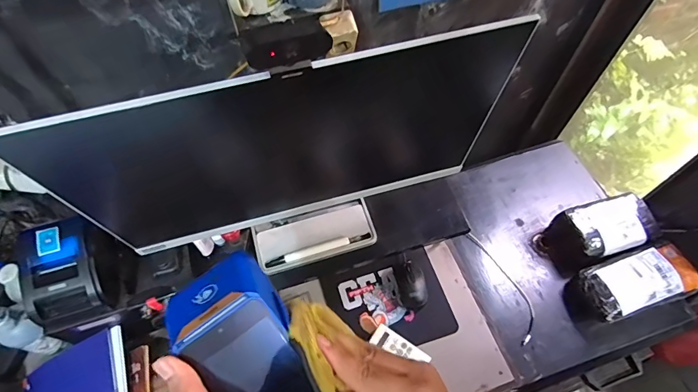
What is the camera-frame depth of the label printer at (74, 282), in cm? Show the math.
Opposite edges: (69, 218), (69, 328)
Real size across the line of sight ≈ 17.7 cm
Size in the image = 328 − 218 = 110 px
Focal length ≈ 400 px
Distance from the camera = focal length × real size / size in the image = 400 × 17.7 / 110 = 64.4 cm
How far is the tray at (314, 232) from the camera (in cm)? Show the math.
Opposite edges: (256, 252), (370, 218)
Real size across the line of sight ≈ 22.2 cm
Size in the image = √((370 − 256)² + (252 − 218)²) = 119 px
Distance from the camera = focal length × real size / size in the image = 400 × 22.2 / 119 = 74.6 cm
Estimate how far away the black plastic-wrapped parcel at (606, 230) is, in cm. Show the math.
Opposite edges: (543, 252), (647, 205)
Real size across the line of sight ≈ 26.1 cm
Size in the image = √((647 − 543)² + (252 − 205)²) = 114 px
Distance from the camera = focal length × real size / size in the image = 400 × 26.1 / 114 = 91.6 cm
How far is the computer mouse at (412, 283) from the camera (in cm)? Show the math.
Opposite edges: (406, 260), (416, 312)
Real size across the line of sight ≈ 10.8 cm
Size in the image = √((416 − 406)² + (312 − 260)²) = 53 px
Distance from the camera = focal length × real size / size in the image = 400 × 10.8 / 53 = 81.5 cm
